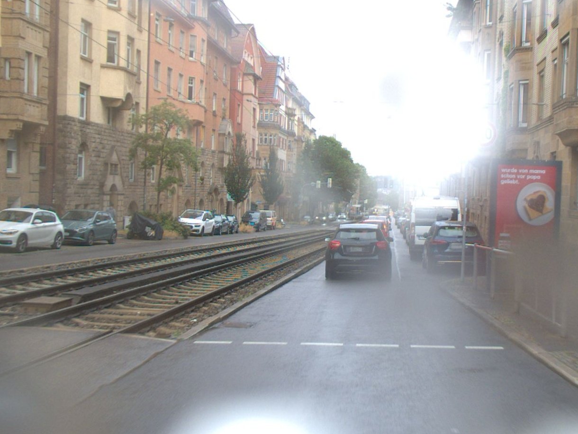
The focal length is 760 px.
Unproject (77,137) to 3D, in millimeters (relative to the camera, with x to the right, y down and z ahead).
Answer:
(-11418, -4140, 42796)

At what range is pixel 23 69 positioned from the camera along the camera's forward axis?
34.7 meters

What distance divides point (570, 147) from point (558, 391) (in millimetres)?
19624

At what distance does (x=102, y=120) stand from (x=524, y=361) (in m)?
41.1

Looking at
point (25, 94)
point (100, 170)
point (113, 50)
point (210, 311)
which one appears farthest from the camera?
point (113, 50)

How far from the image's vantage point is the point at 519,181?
14.9 m

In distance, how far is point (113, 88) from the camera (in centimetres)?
4627

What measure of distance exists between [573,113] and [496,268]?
32.6 ft

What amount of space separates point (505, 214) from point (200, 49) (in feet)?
172

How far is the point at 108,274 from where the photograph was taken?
18034 millimetres

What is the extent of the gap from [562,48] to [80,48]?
2771 cm

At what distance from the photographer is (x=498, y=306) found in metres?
12.3

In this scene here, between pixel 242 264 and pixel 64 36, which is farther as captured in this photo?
pixel 64 36

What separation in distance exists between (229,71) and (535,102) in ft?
171

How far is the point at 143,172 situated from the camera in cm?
5410

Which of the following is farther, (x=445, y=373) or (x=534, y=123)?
(x=534, y=123)

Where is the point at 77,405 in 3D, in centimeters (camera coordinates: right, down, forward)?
(-169, 144, 634)

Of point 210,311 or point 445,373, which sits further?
point 210,311

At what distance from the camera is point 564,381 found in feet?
22.9

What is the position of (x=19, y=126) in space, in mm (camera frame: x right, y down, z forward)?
(-11775, -3764, 34727)

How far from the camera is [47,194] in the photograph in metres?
41.8

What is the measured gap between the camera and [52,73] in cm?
4149

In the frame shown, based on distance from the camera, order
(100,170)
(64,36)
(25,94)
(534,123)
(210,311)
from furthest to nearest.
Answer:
(100,170), (64,36), (25,94), (534,123), (210,311)
